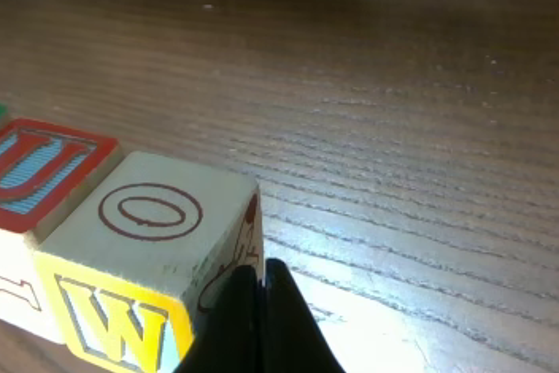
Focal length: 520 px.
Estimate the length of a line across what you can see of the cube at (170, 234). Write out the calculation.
Real size ≈ 4.5 cm
Edge pixels: (71, 348), (226, 172)
Size in the image = √((226 - 71)² + (348 - 172)²) = 235 px
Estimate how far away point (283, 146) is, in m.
0.197
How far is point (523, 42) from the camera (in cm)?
16.3
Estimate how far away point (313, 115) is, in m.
0.191
